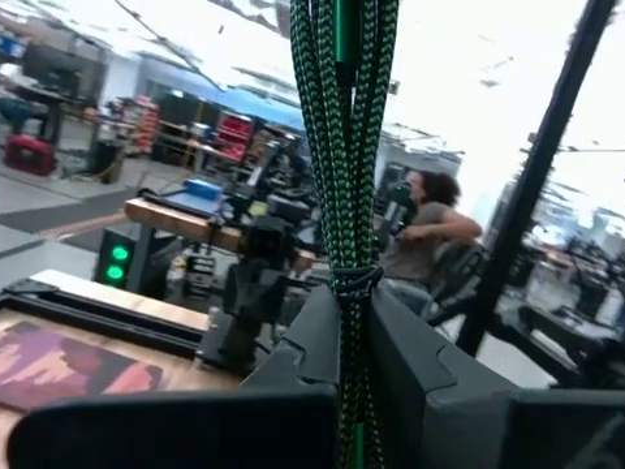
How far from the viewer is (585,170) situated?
424.2 cm

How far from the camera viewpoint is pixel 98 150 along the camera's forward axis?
5.471 meters

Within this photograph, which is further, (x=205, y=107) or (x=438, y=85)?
(x=205, y=107)

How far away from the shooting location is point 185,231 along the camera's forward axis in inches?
66.48

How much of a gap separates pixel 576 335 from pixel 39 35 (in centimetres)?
650.3

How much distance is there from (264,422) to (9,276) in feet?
10.496

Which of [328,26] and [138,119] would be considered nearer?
[328,26]

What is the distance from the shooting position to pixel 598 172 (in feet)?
13.786

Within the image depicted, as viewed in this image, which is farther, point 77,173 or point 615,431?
point 77,173

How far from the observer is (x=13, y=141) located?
501.7 cm

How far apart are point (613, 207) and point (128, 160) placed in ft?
18.635

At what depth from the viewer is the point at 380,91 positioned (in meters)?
0.096

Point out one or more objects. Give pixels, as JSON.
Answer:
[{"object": "wrapped band", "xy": [352, 289]}]

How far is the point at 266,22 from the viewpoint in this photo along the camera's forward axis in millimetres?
5092

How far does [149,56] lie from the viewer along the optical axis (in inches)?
210.56

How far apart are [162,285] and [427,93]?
3663 mm

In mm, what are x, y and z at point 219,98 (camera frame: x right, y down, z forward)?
(-1164, -1703, 5313)

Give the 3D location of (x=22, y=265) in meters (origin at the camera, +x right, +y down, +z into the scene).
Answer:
(-1.925, 0.204, 2.828)
